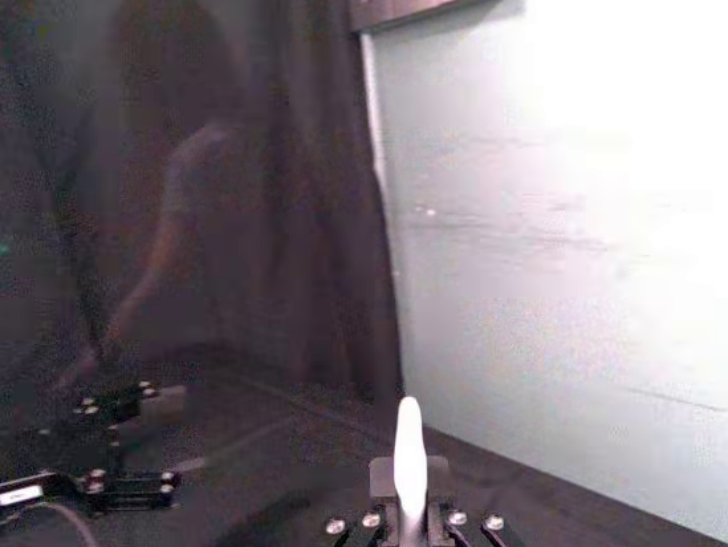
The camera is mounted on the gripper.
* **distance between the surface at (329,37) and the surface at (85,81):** 13.9 in.
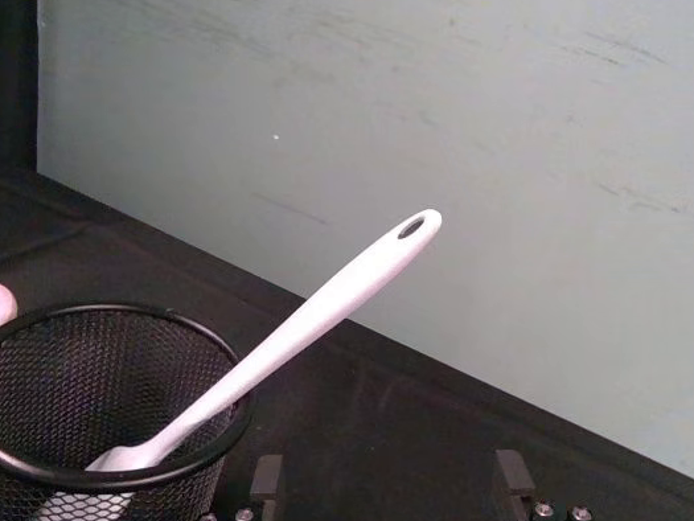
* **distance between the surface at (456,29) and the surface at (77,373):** 22.1 in.
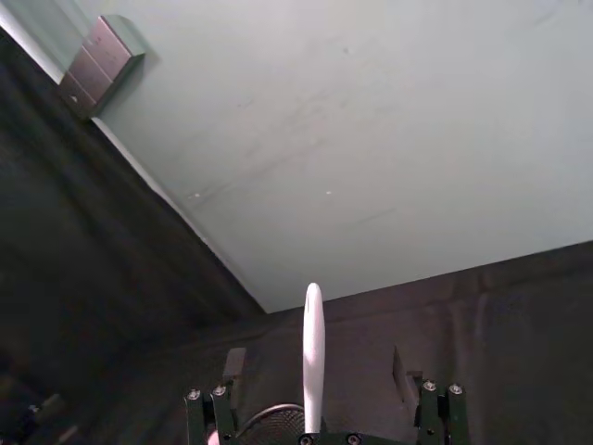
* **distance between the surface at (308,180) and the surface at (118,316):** 22.4 in.
